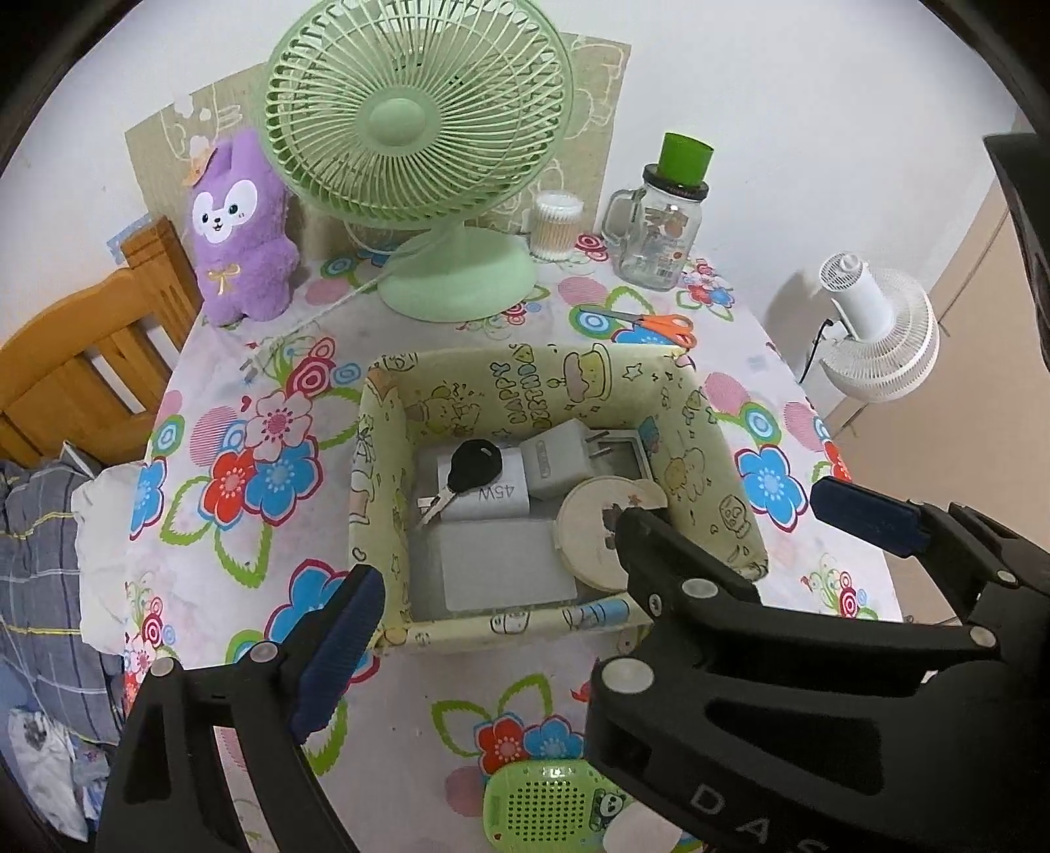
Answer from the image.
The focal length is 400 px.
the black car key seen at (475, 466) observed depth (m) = 0.254
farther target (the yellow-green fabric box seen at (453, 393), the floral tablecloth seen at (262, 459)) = floral tablecloth
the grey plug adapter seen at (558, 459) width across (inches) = 1.8
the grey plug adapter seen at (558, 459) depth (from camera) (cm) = 26.0
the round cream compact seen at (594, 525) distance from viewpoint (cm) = 23.6
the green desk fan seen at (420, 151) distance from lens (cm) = 19.3
